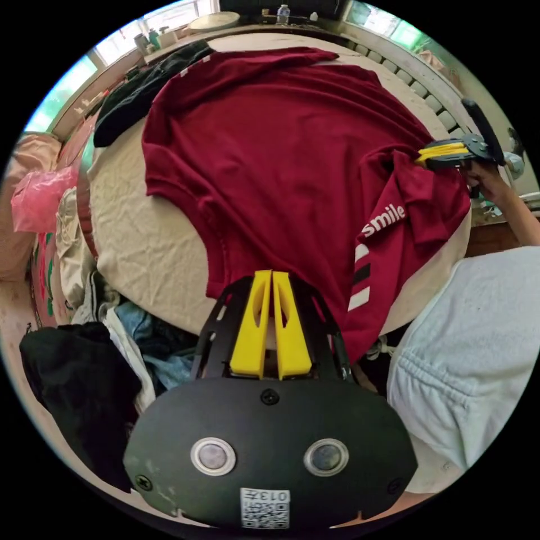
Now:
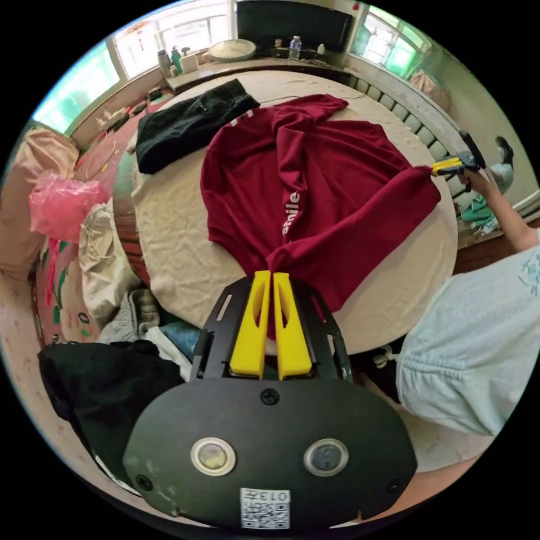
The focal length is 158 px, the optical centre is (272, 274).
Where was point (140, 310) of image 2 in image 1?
[103, 291]
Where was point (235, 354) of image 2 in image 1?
on the gripper
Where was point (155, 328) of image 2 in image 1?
[111, 309]
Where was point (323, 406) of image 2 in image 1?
on the gripper
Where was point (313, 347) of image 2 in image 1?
on the gripper
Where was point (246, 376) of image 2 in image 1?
on the gripper
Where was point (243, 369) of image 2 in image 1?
on the gripper
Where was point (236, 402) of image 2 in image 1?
on the gripper
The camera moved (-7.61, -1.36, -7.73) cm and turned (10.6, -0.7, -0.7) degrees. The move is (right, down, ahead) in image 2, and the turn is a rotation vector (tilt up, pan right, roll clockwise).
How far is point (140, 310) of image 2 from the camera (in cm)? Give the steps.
Match in image 1: (103, 291)
Lens distortion: too large to triangulate
Depth ~ 30.3 cm
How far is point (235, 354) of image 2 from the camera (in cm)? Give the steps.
Match in image 1: it moves with the camera, so can't triangulate
Depth ~ 6.6 cm
